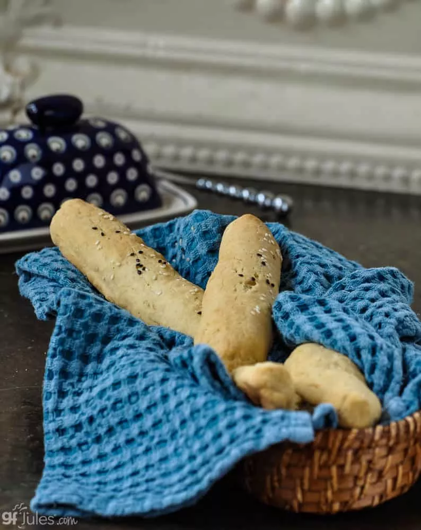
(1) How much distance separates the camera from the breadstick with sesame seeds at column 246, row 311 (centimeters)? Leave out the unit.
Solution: 69.2
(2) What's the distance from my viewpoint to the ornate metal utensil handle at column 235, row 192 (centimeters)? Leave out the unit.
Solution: 114.7
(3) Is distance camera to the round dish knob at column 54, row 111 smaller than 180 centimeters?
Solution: yes
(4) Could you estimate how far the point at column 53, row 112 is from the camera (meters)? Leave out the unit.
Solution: 1.002
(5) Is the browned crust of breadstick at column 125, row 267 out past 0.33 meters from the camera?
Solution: yes
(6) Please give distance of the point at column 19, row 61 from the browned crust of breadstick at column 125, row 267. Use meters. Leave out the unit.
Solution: 0.631
